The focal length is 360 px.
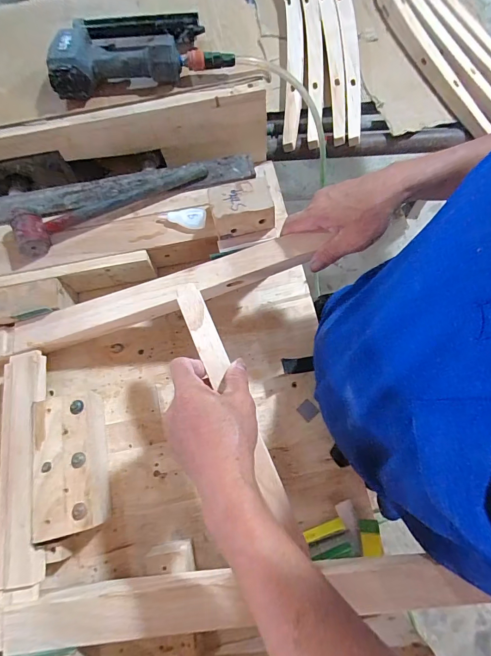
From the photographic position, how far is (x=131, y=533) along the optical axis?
20.96 inches

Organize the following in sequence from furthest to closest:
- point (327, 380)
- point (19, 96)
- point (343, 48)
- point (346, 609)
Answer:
point (343, 48) → point (19, 96) → point (327, 380) → point (346, 609)

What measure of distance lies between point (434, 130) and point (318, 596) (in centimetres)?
103.0

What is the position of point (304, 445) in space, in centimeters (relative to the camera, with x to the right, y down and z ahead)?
(8.7, 16.8, 54.5)

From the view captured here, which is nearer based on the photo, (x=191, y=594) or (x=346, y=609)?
(x=346, y=609)

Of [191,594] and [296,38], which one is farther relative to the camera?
[296,38]

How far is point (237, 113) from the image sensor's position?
1.929 feet

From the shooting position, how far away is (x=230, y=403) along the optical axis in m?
0.351

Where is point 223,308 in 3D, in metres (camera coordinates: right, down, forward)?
(-0.037, -0.036, 0.613)

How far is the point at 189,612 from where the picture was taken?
0.410 m

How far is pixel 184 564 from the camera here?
1.533 ft

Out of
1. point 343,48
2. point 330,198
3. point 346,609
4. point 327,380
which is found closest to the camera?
point 346,609

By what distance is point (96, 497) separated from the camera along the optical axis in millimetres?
488

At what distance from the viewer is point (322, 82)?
2.910 feet

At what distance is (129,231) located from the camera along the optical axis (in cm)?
57.4

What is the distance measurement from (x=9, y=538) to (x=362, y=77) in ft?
3.921

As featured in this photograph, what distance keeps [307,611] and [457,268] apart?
304 millimetres

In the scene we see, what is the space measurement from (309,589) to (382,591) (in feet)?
0.441

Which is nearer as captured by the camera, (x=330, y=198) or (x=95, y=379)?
(x=330, y=198)

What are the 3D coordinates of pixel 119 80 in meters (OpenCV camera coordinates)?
(-0.202, -0.397, 0.538)

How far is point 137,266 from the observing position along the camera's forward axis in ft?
1.888

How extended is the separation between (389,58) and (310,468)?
3.538 ft

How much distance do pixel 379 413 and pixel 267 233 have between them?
0.859 ft
